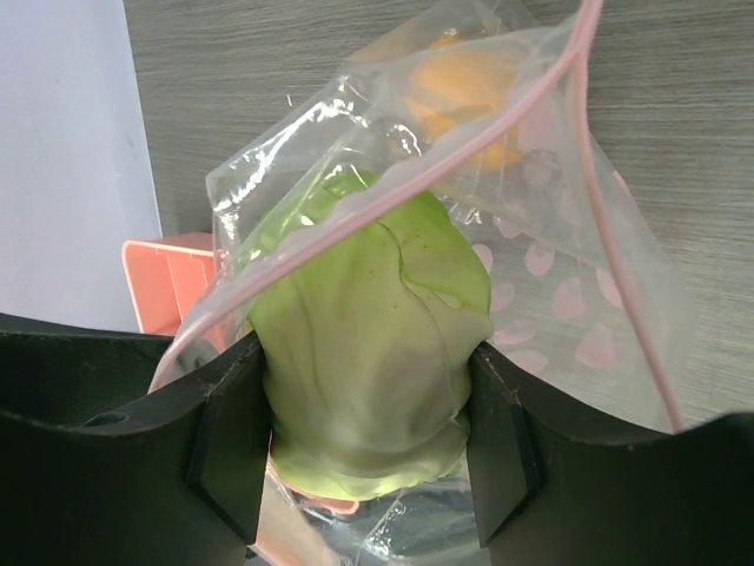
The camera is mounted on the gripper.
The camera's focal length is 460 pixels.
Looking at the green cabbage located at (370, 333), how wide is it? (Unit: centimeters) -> 5.9 centimeters.
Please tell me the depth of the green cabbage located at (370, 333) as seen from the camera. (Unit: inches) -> 4.3 inches.
